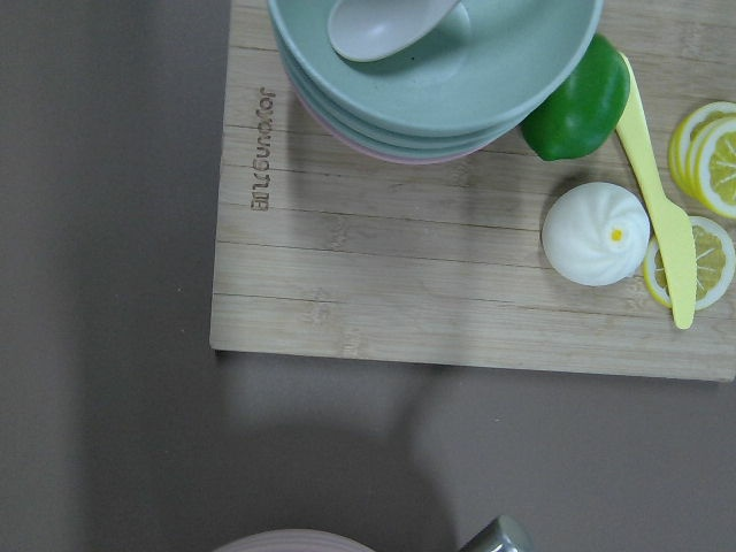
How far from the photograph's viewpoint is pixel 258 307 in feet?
1.031

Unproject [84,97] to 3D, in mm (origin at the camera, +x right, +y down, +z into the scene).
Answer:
(-169, -105, 315)

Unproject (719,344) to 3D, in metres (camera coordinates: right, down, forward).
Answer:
(0.223, 0.045, 0.338)

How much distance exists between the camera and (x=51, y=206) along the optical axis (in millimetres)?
318

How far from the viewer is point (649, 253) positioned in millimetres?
325

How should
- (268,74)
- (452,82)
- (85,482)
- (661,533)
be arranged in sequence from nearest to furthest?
(452,82), (268,74), (85,482), (661,533)

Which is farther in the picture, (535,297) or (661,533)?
(661,533)

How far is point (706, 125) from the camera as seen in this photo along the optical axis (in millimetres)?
320

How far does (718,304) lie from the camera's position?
13.24 inches

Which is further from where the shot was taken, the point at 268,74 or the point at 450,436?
the point at 450,436

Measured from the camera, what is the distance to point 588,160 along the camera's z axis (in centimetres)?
32.2

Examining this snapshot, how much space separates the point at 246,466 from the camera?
0.336 meters

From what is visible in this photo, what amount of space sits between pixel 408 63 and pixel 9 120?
0.783 feet

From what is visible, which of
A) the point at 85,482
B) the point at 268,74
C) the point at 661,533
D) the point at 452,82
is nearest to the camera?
the point at 452,82

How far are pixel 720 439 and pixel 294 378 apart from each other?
28.7cm

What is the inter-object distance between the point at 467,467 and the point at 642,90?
0.261 meters

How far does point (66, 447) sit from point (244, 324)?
0.138 meters

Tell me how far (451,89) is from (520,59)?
33 millimetres

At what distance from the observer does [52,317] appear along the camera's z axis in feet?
1.056

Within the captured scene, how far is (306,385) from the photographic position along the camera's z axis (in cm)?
33.5

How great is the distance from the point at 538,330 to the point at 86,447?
288 millimetres

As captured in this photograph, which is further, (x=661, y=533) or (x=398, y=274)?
(x=661, y=533)

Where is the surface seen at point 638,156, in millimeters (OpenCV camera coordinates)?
(162, -71, 319)
